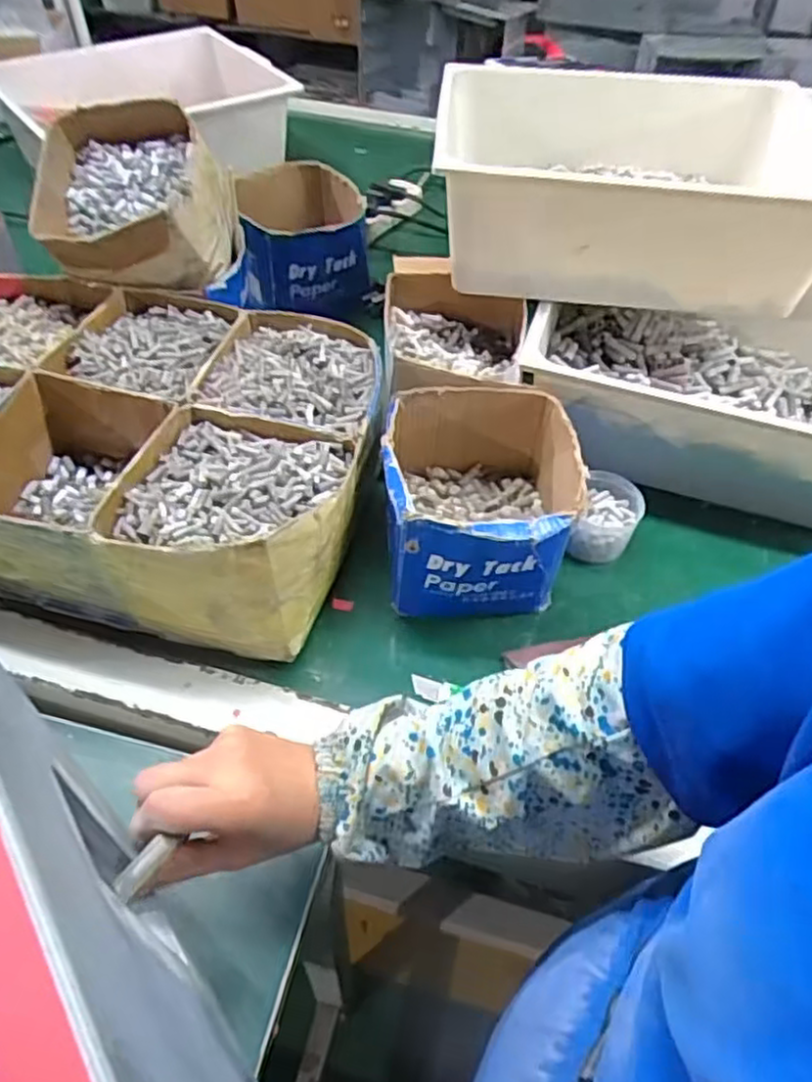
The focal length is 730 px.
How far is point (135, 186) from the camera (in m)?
0.600
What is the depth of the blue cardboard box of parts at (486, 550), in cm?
57.5
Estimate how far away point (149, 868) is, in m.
0.309
